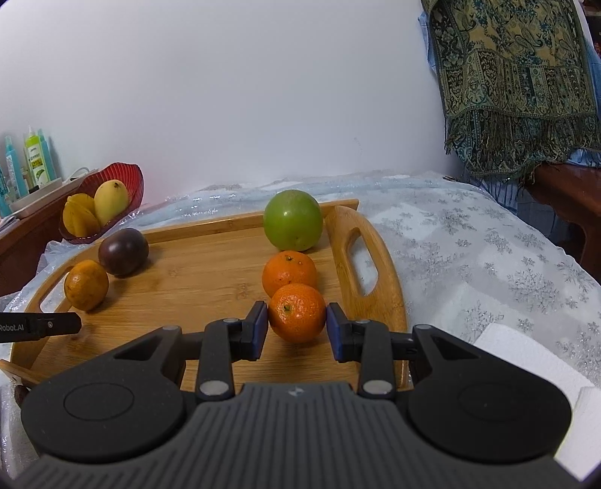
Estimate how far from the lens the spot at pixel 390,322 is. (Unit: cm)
Approx. 15.0 centimeters.
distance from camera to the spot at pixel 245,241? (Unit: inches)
Approx. 12.1 inches.
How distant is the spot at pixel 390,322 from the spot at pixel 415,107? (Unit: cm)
Approx. 60.8 centimeters.
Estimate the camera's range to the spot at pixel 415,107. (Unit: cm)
Approx. 57.8 centimeters.
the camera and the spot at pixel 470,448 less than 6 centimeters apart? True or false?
True.
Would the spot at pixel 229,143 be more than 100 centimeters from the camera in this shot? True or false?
False.
